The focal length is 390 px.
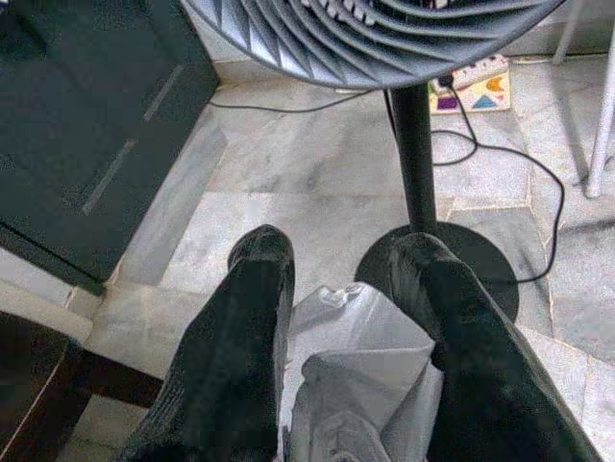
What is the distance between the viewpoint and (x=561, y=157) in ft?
2.560

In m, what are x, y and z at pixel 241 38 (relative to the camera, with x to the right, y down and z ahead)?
(-0.040, -0.116, 0.240)

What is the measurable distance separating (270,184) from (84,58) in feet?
1.658

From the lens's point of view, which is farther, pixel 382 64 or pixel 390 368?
pixel 382 64

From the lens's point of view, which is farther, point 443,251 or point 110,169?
point 110,169

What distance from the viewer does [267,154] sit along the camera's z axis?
1.048m

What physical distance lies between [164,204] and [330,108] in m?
0.523

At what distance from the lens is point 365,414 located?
0.219ft

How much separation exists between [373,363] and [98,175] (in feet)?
3.348

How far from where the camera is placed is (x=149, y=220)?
1.056 m

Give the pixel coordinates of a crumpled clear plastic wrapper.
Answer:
(360, 372)

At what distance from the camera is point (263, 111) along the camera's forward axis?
115.1cm

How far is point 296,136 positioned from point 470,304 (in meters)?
1.021

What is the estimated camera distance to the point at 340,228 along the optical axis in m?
0.852

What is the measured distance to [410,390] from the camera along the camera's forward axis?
6.3 cm

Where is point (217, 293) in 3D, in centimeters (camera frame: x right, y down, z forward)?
(-1.5, 1.1, 6.8)

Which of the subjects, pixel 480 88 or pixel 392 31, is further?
pixel 480 88

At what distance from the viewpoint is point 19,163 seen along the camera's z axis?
793mm
